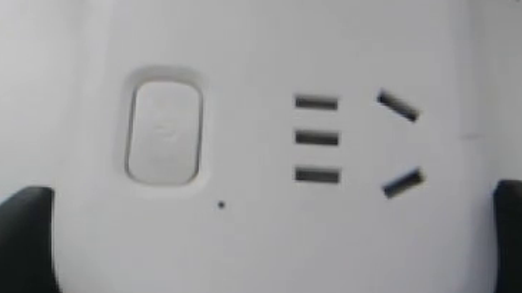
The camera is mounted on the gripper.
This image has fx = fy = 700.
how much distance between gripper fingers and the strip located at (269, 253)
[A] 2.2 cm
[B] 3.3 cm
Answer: [A]
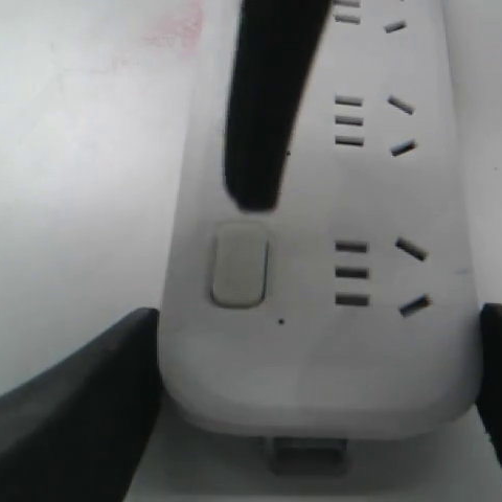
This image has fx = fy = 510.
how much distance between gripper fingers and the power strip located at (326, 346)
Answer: 2.1 cm.
